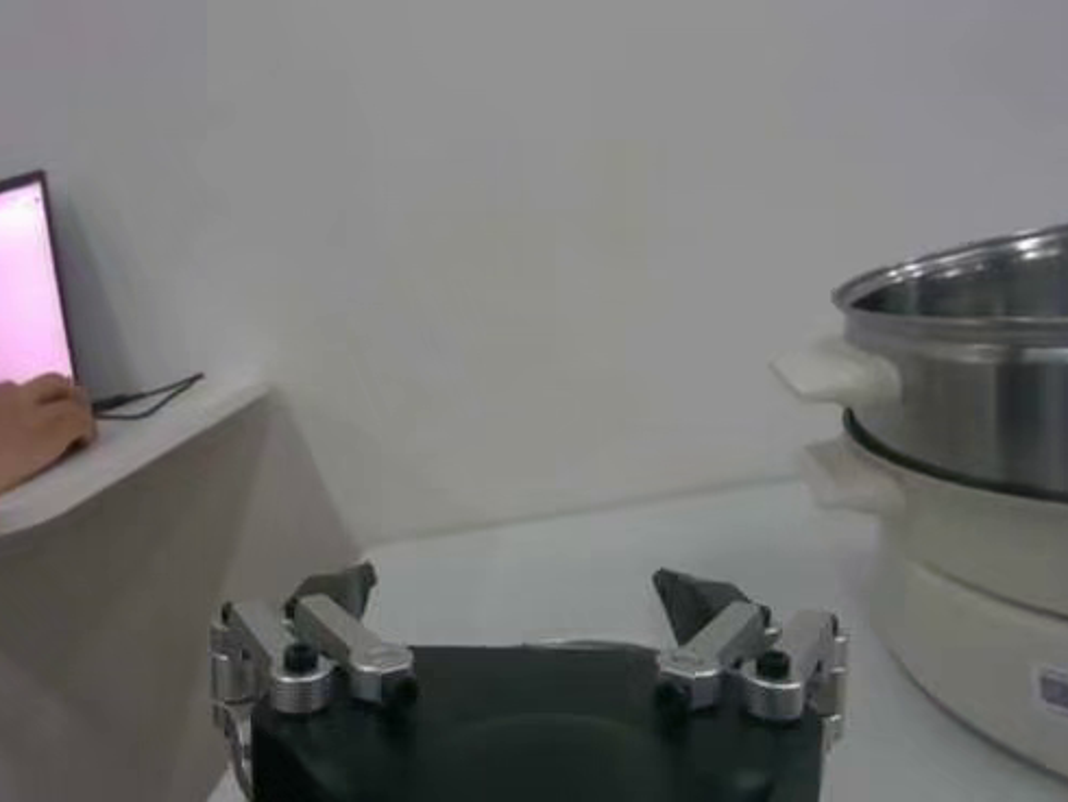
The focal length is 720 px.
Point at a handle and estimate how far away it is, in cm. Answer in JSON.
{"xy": [838, 373], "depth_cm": 35.5}
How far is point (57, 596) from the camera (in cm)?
87.7
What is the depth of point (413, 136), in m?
0.668
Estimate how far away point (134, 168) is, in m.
0.722
